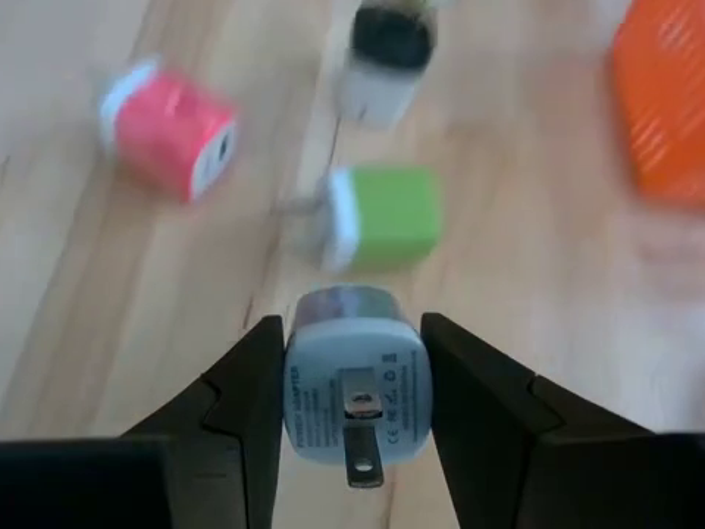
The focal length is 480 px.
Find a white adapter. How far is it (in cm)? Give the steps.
Position in the image: (357, 368)
Edges: (357, 285), (357, 487)
Span in pixels = 487 - 285 = 202 px
Real span ≈ 4.2 cm
Depth = focal length · real span / span in pixels = 480 · 4.2 / 202 = 10.0 cm
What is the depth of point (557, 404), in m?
0.07
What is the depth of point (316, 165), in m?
0.19
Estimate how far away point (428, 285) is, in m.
0.18
